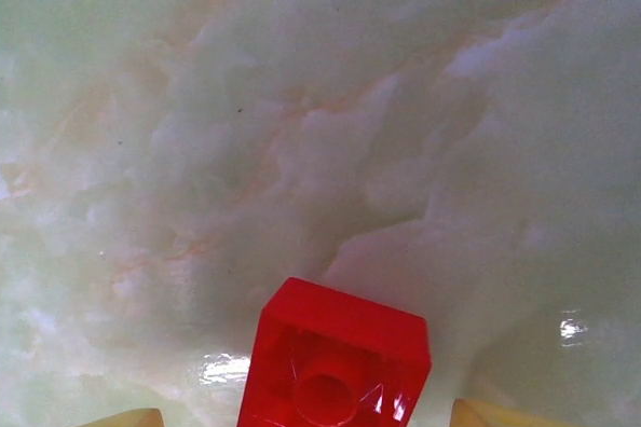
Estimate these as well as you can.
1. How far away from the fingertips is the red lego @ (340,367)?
It's 2.2 cm.
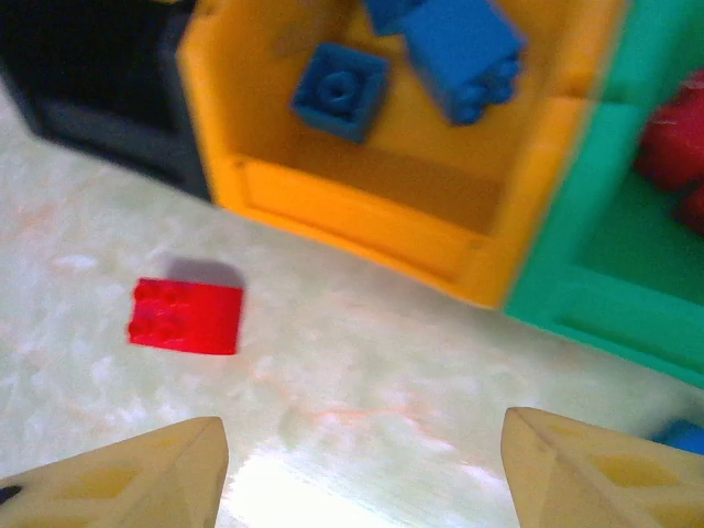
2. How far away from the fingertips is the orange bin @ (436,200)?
It's 11.8 cm.
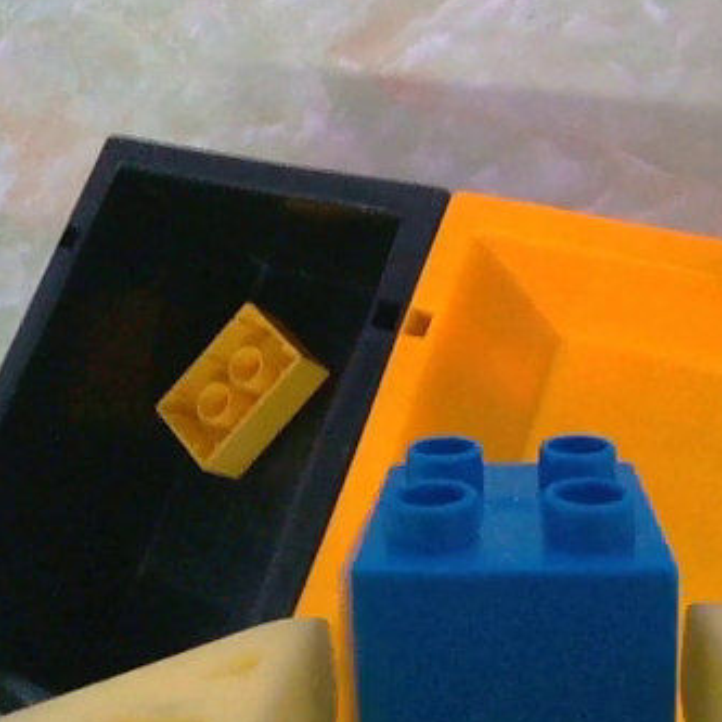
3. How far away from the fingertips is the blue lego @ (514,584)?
It's 1.9 cm.
